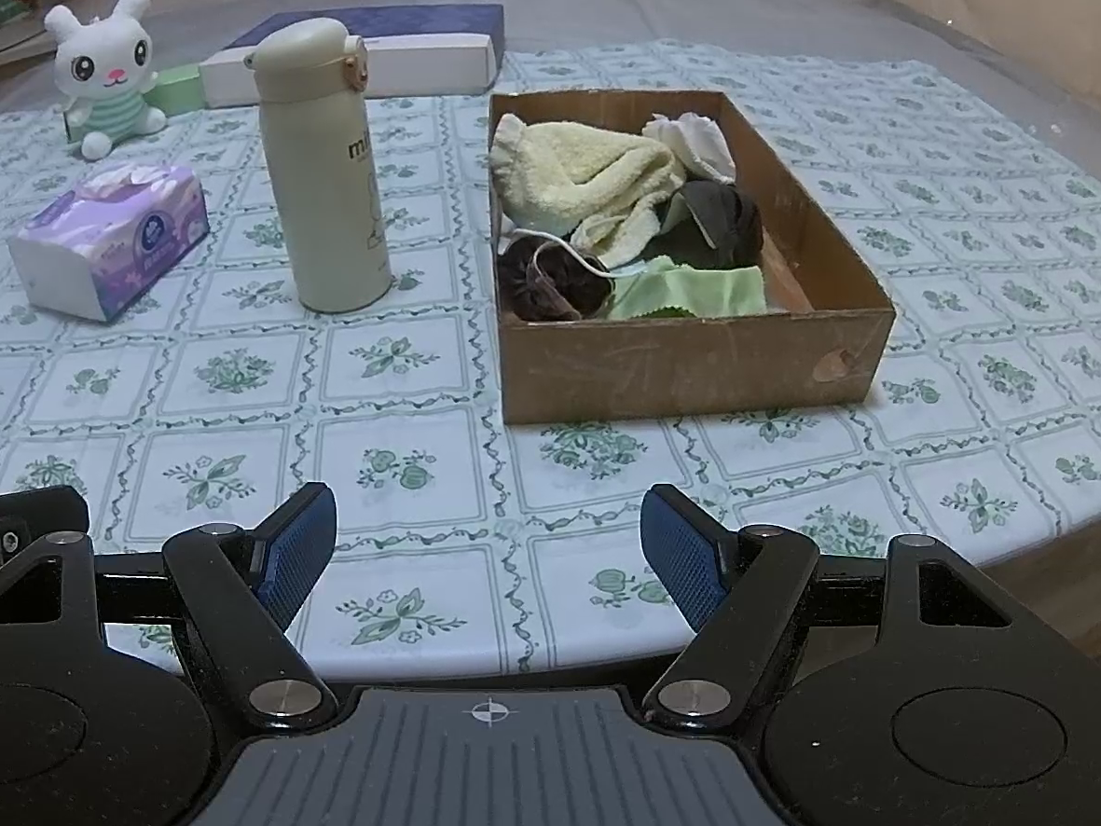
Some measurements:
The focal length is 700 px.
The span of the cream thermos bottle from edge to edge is 7 centimeters.
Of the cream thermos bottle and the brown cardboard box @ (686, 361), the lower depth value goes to the brown cardboard box.
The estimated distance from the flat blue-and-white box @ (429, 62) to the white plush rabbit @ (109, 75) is 37 centimeters.
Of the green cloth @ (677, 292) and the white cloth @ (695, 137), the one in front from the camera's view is the green cloth.
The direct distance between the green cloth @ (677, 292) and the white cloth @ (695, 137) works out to 18 centimeters.
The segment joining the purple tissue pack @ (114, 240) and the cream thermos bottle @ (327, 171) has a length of 17 centimeters.
